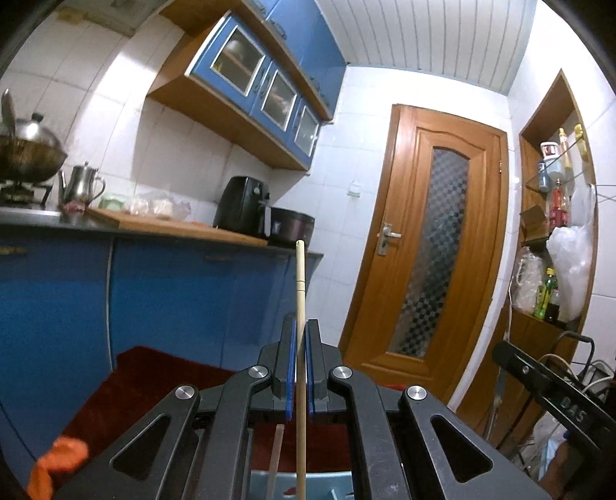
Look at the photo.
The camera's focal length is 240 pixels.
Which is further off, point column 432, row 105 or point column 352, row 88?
It would be point column 352, row 88.
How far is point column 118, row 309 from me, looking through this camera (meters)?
I'd estimate 0.42 m.
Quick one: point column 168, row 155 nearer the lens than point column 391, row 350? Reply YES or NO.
YES
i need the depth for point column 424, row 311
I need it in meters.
I'd estimate 1.23 m.
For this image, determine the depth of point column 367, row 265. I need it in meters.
1.37 m, roughly.
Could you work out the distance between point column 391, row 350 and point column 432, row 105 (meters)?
1.66 m or so.
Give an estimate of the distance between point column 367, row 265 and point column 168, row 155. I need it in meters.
The distance is about 1.22 m.
